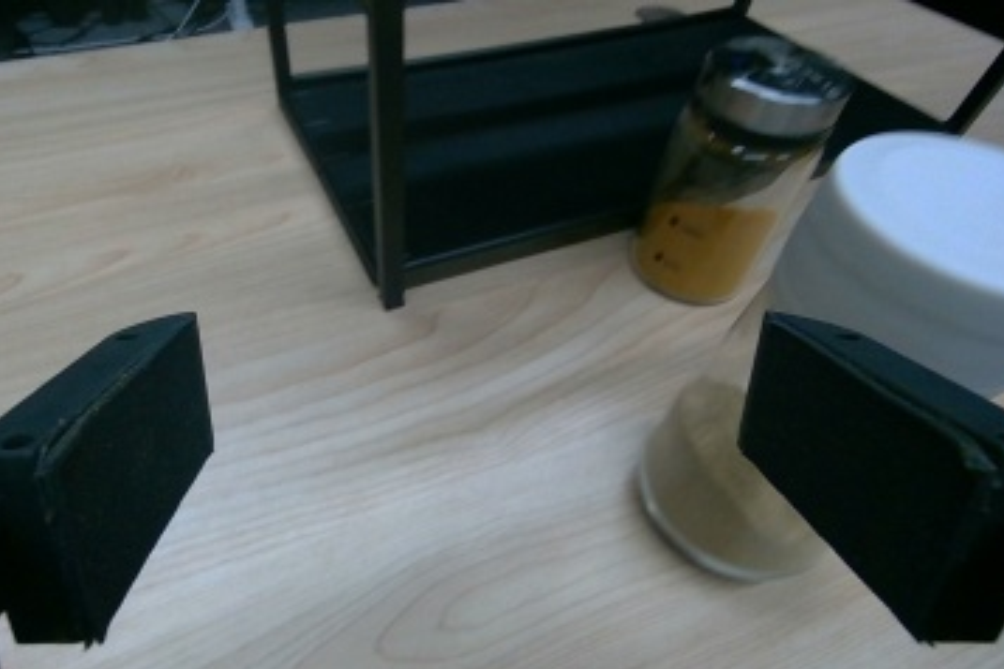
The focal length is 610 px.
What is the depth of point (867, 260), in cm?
11.2
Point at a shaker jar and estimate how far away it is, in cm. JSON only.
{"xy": [760, 113], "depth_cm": 21.1}
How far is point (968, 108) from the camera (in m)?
0.35
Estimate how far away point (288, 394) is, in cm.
23.4
